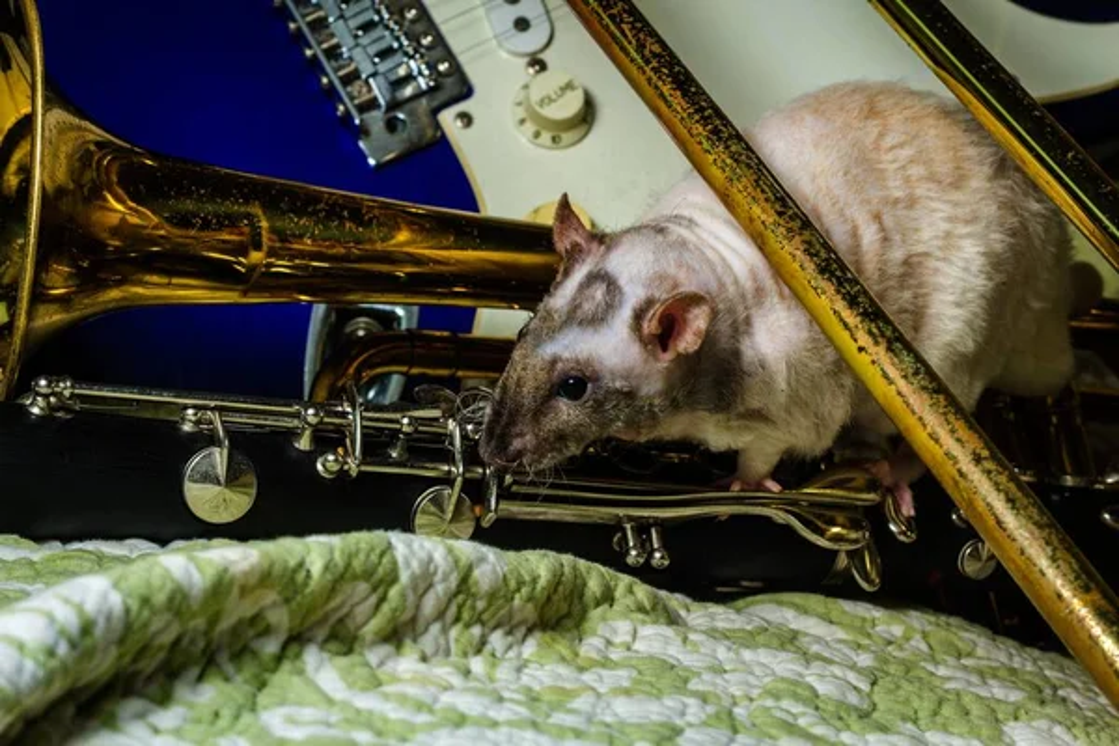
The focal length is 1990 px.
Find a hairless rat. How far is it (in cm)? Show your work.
Pixel: (748, 329)
Edges: (491, 401), (1056, 211)
Size in pixels = √((1056 - 491)² + (401 - 211)²) = 596 px
Real size ≈ 18.0 cm
Depth = focal length · real size / size in pixels = 1990 · 18.0 / 596 = 60.1 cm
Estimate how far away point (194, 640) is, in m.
0.461
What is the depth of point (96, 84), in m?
0.705
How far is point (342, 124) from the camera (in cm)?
72.8
